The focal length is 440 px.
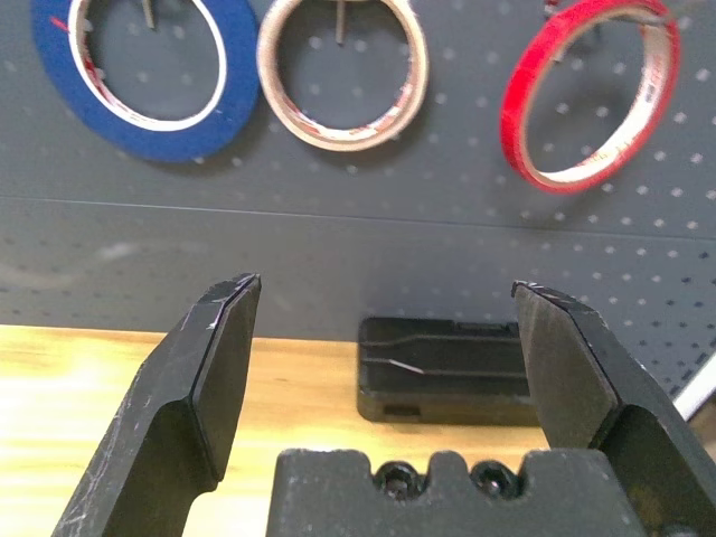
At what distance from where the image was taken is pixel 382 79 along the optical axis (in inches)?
9.92

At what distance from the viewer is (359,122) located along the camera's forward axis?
267 millimetres

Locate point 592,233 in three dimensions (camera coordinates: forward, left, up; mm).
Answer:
(318, -178, 24)

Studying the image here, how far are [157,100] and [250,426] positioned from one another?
0.22 m

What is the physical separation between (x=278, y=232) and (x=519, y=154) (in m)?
0.17

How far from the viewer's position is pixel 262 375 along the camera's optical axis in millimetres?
351

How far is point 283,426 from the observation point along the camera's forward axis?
316 millimetres

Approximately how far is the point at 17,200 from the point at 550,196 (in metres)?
0.37

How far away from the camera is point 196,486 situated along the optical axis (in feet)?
0.29

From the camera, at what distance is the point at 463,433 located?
0.32 metres

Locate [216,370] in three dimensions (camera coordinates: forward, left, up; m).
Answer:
(0.091, 0.027, -0.021)

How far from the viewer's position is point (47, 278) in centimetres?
34.4

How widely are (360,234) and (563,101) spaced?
0.15 meters

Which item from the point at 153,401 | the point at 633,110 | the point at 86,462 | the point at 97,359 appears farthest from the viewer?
the point at 97,359

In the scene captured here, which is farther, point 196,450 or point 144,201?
point 144,201

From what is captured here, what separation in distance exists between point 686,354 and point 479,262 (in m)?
0.23

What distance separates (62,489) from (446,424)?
10.12 inches

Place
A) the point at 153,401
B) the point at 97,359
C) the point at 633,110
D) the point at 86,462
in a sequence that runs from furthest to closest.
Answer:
the point at 97,359 > the point at 86,462 > the point at 633,110 > the point at 153,401

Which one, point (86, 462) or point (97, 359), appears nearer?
point (86, 462)

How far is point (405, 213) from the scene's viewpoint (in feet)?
1.01

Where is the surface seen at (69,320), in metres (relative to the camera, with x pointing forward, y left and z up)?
(0.370, 0.232, -0.045)

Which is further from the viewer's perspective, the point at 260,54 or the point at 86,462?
the point at 86,462

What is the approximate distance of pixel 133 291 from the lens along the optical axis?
0.35m
